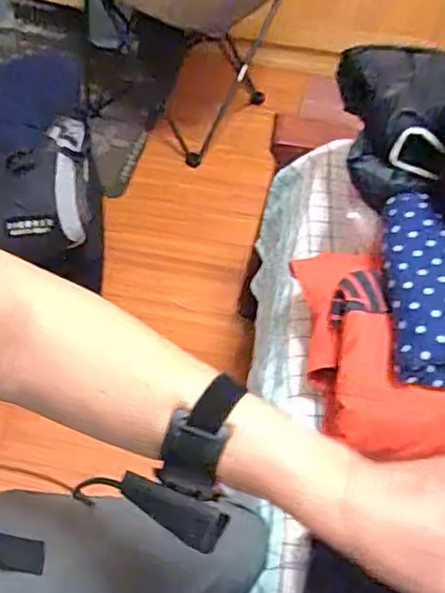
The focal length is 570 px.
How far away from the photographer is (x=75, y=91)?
185.5 centimetres

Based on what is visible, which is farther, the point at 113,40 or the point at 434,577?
the point at 113,40

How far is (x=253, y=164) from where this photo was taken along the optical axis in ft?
5.579

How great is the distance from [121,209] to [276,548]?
1161mm

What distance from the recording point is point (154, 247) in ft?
5.074

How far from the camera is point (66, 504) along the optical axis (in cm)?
54.4

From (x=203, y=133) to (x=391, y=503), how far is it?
5.296 ft

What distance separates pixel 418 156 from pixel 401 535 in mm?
512

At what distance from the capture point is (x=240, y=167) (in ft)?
5.599

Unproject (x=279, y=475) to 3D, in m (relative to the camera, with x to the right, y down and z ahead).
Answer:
(0.031, 0.104, 0.323)

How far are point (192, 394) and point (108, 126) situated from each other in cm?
161.7

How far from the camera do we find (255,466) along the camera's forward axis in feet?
1.068

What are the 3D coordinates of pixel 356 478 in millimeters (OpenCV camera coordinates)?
(72, 104, 320)

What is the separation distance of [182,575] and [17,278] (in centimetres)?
35.8

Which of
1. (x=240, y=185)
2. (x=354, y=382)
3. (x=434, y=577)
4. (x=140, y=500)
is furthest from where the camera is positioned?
(x=240, y=185)

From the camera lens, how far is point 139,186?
5.354 feet

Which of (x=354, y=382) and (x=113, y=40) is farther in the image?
(x=113, y=40)

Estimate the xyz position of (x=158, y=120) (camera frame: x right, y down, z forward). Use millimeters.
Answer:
(-207, -485, 1805)

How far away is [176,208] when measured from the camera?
159.4cm

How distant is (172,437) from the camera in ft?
1.102

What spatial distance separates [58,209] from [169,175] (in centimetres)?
57.1

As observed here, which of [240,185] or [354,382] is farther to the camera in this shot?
[240,185]

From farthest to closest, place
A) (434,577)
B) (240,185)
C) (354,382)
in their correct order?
(240,185) → (354,382) → (434,577)
